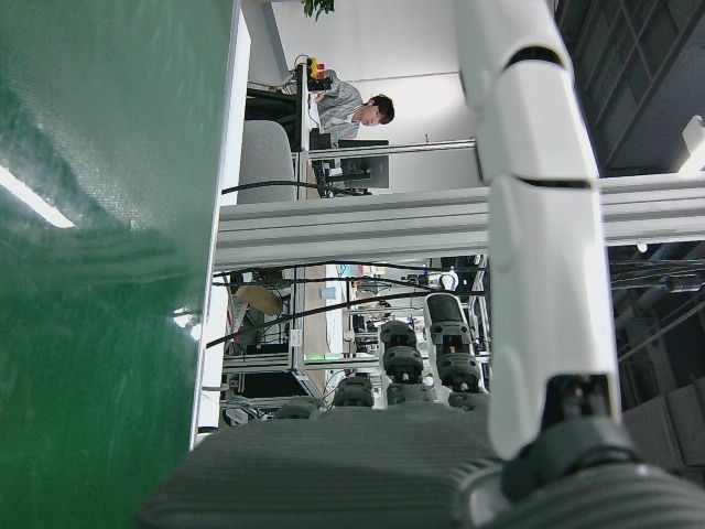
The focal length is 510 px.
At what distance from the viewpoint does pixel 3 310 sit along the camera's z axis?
0.142 metres

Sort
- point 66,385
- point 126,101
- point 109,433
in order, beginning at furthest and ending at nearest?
point 126,101
point 109,433
point 66,385

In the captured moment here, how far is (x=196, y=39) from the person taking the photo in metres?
0.322

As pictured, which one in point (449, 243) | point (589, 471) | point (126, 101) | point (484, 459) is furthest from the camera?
point (449, 243)

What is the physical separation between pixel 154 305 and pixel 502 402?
0.672 feet

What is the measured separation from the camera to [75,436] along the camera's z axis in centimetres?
17.3

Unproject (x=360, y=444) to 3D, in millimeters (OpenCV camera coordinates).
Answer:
(1, 30, 88)

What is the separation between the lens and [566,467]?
0.207ft

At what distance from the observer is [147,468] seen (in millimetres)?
227

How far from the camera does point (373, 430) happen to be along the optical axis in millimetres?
94

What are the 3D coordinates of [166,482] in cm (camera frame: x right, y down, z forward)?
(-2.9, 3.3, 8.0)

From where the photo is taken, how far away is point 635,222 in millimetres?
470

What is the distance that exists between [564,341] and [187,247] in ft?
0.845

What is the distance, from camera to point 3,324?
0.142 m

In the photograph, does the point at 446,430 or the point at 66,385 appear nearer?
the point at 446,430

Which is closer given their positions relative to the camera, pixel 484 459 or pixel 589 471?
pixel 589 471

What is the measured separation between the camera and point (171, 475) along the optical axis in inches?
3.22

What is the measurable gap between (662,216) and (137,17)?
0.456 metres

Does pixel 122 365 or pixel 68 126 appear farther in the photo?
pixel 122 365

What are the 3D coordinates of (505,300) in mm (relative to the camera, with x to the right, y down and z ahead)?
(22, 5, 73)

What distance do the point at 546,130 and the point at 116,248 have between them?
183 mm

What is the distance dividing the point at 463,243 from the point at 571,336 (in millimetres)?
422

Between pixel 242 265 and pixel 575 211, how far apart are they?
44.4cm
